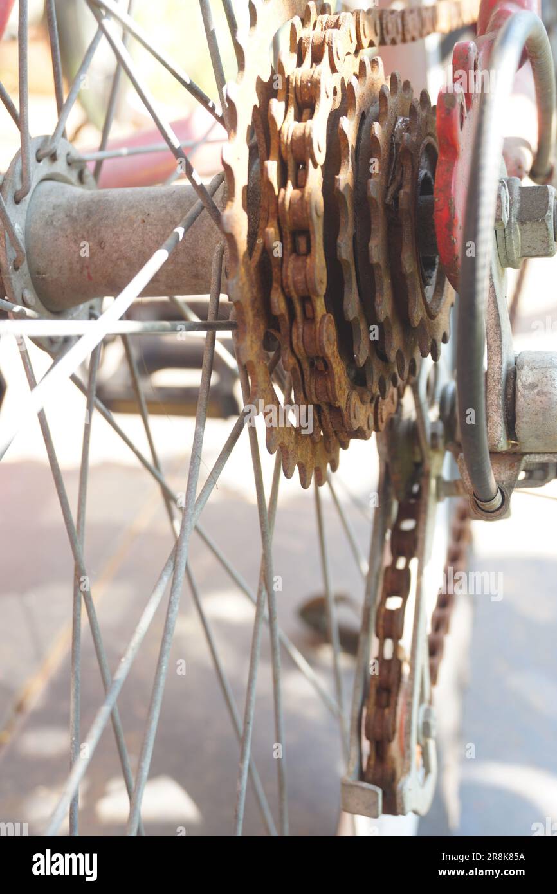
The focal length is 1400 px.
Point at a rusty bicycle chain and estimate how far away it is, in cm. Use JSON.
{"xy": [394, 629], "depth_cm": 36.1}
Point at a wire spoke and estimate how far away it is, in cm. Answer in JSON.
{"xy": [181, 552], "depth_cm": 29.0}
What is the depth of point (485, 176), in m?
0.240
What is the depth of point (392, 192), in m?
0.289
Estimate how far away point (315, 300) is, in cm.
27.4
